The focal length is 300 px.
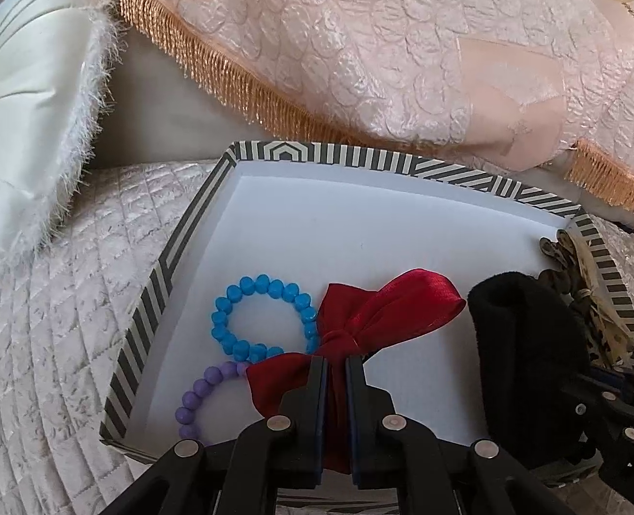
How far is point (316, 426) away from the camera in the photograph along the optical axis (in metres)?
0.07

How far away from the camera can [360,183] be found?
9.42 inches

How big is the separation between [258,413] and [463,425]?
0.351 feet

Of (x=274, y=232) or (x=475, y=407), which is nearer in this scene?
(x=475, y=407)

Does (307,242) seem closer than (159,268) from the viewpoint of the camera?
No

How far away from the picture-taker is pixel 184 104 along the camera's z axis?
27.9cm

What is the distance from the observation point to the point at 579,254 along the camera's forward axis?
16.1 cm

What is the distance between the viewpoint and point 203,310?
167 mm

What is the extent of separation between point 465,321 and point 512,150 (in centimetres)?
16.6

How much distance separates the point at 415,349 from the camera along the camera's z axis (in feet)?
0.50

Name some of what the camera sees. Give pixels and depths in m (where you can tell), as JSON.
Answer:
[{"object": "striped tray", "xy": [154, 302], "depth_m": 0.141}, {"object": "red bow", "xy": [376, 322], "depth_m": 0.133}, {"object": "purple bead bracelet", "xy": [197, 394]}, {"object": "peach fringed blanket", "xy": [434, 51], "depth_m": 0.188}, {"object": "white round cushion", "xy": [13, 109]}, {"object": "blue bead bracelet", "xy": [246, 317]}]

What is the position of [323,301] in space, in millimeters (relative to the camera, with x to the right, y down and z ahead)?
(3, 24, 159)

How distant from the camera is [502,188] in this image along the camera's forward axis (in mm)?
216

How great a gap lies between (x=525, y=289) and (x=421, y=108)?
0.511ft

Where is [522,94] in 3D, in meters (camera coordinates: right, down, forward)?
(0.165, -0.142, 0.175)

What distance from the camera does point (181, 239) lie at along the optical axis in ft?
0.55

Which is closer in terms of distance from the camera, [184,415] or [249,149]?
[184,415]

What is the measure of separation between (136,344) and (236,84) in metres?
0.24
